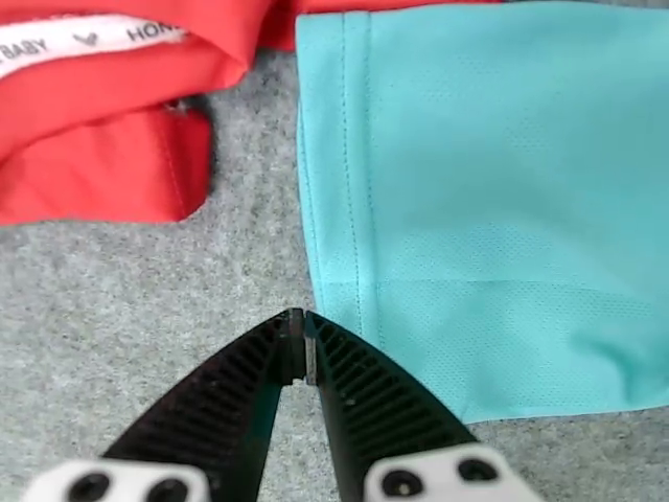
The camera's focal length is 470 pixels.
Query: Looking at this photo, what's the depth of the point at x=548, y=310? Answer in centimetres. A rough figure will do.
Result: It's 17 cm away.
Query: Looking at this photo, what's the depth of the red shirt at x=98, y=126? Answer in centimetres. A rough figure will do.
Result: It's 13 cm away.
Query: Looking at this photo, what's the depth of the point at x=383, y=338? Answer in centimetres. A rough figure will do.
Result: It's 18 cm away.
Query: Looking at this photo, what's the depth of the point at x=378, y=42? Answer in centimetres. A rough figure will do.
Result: It's 13 cm away.
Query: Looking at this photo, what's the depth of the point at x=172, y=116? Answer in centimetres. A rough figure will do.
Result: It's 13 cm away.
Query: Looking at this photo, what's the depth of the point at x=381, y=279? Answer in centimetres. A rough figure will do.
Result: It's 17 cm away.
